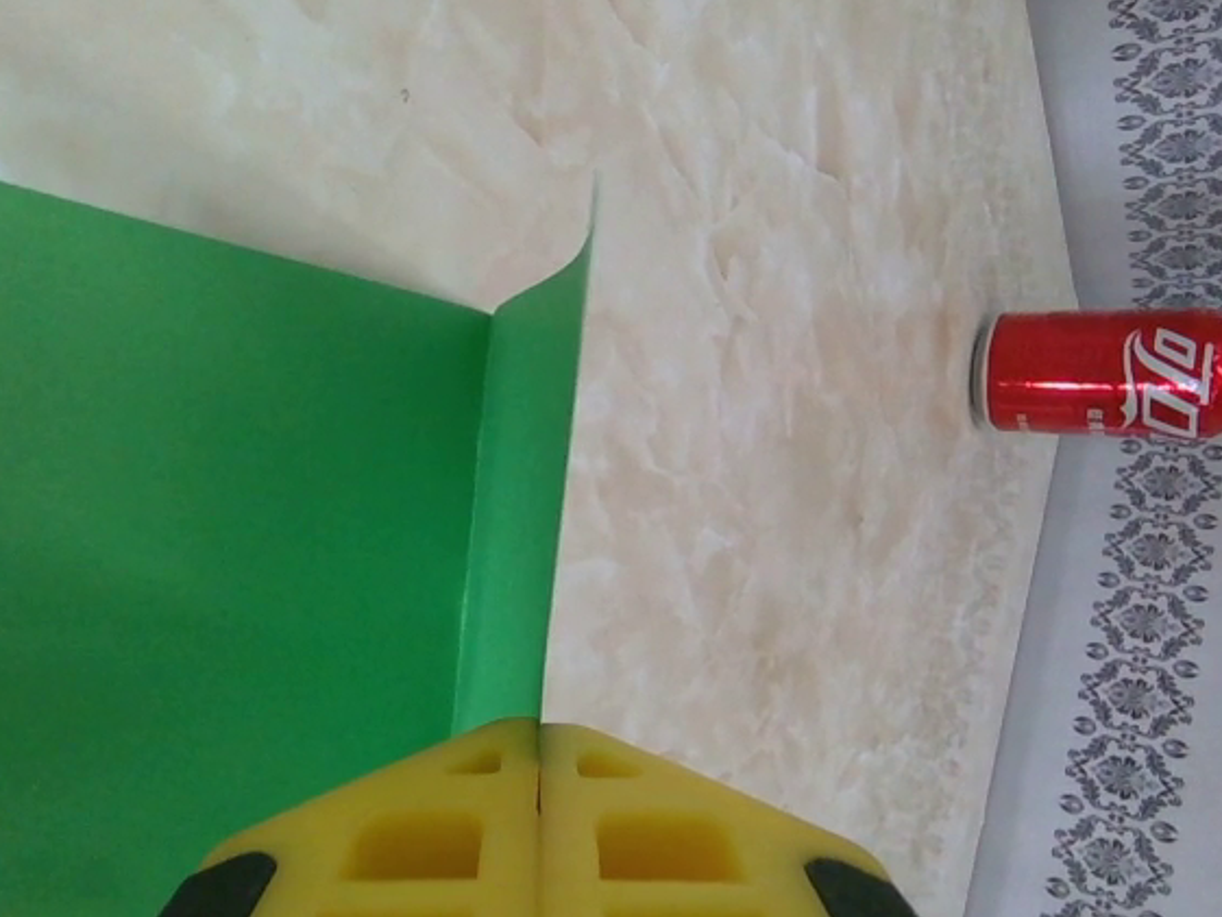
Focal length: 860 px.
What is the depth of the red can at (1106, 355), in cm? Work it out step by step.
True size ≈ 6.1 cm
Opposite edges: (1106, 312), (1106, 434)
Apparent size = 434 - 312 = 122 px
Distance from the camera = focal length · true size / apparent size = 860 · 6.1 / 122 = 43.0 cm
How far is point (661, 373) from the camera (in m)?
0.23
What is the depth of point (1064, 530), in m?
0.72
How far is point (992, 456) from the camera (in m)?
0.52
